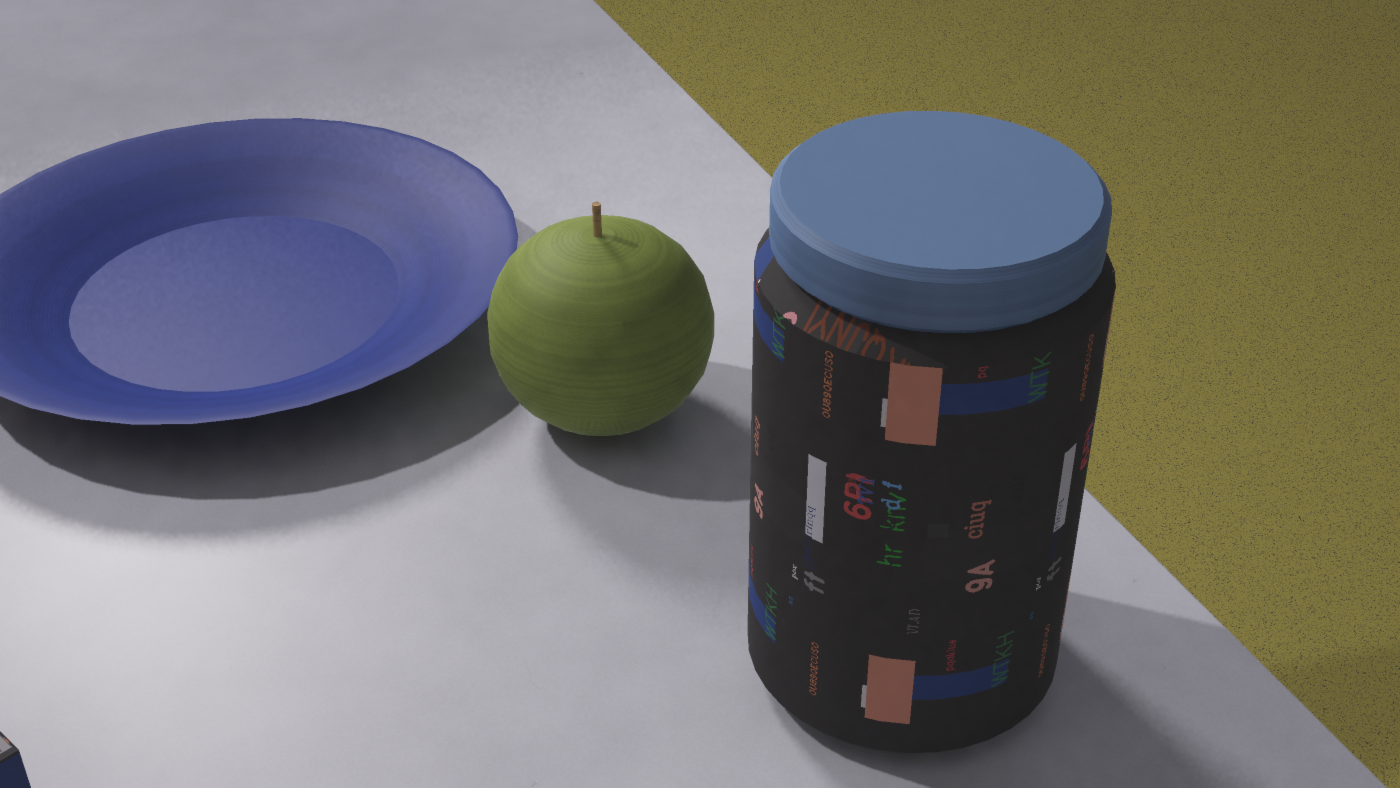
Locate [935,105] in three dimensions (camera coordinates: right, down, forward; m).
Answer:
(0.299, -0.366, 2.290)

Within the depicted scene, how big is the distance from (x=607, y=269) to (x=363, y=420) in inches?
3.78

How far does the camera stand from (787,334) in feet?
1.234

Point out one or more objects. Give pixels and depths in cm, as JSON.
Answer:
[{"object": "jar", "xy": [922, 423], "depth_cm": 36.8}]

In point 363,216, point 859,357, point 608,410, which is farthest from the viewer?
point 363,216

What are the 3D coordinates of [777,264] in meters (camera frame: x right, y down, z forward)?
(0.016, -0.028, 0.384)

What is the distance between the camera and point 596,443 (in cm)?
53.2

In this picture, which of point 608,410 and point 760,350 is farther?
point 608,410

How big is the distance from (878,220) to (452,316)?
0.718 feet

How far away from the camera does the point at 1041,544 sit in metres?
0.398

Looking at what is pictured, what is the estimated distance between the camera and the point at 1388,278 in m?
1.955

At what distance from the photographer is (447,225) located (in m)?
0.608

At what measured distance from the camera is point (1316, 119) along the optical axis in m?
2.257

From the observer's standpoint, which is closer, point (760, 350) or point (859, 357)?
point (859, 357)

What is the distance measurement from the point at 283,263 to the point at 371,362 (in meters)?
0.083

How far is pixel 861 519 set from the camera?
387 millimetres

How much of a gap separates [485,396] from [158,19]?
1.060 feet

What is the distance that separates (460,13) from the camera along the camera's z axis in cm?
77.9
